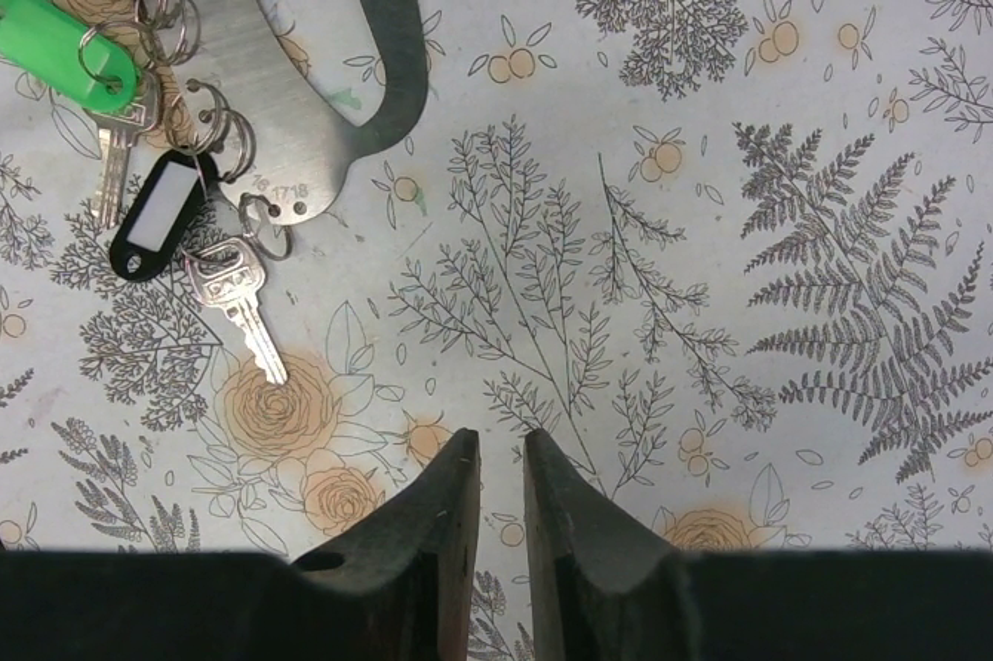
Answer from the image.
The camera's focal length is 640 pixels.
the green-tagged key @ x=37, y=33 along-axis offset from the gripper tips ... 12.4 cm
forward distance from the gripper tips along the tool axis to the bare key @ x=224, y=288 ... 7.9 cm
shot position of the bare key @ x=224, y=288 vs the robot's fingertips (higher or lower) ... higher
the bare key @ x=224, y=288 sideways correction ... left 9.5 cm
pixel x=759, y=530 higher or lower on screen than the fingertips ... lower
